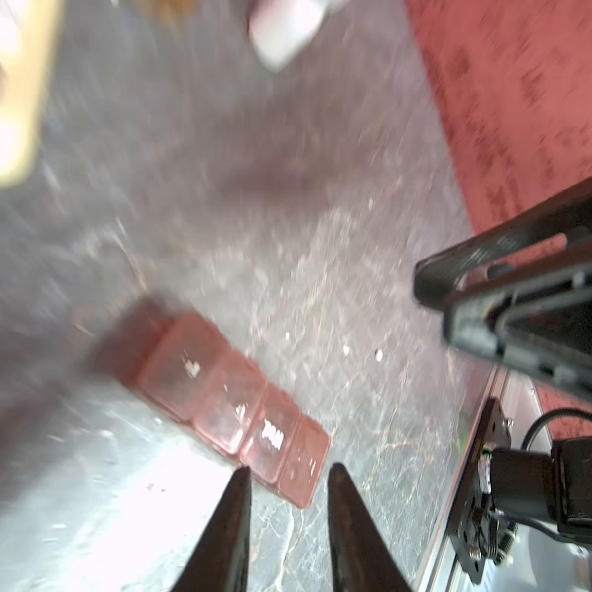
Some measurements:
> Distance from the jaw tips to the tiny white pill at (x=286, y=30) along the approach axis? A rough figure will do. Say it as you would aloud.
twenty-one centimetres
